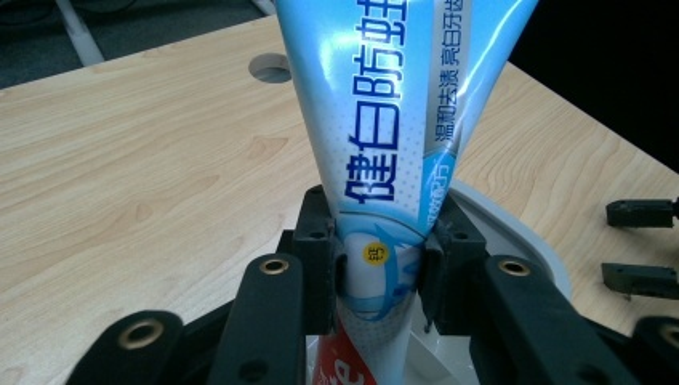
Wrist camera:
[request] The blue-and-white toothpaste tube at (385, 137): less than 1.5 inches from camera? Yes or no?
[reply] no
[request] Please verify whether the lens is less than 1 inch from the surface at (393, 74). Yes or no?
[reply] no
[request] Please give distance of the surface at (224, 174) from the surface at (120, 135).
[reply] It's about 3.7 inches.
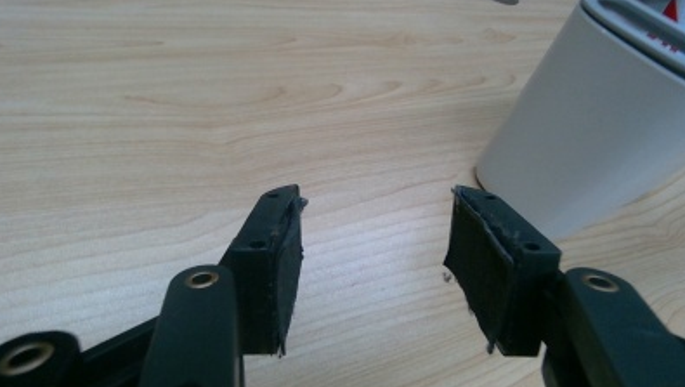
[request] The surface at (287, 129): less than 7 inches from camera? Yes or no?
[reply] no
[request] Please verify whether the lens is less than 15 inches from the grey holder at (597, 134). Yes or no?
[reply] yes
[request] Please give distance of the grey holder at (597, 134) from the surface at (477, 242).
[reply] It's about 4.9 inches.
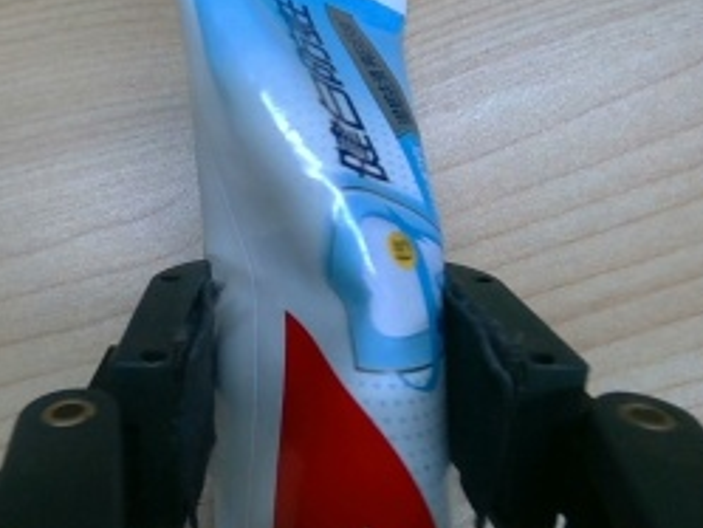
[request] The toothpaste tube at (326, 306): less than 2 inches from camera? Yes or no?
[reply] no
[request] Please verify whether the lens is less than 2 inches from the surface at (221, 94). Yes or no?
[reply] no
[request] Please give distance of the surface at (221, 94) from the toothpaste tube at (326, 306).
[reply] It's about 1.3 inches.
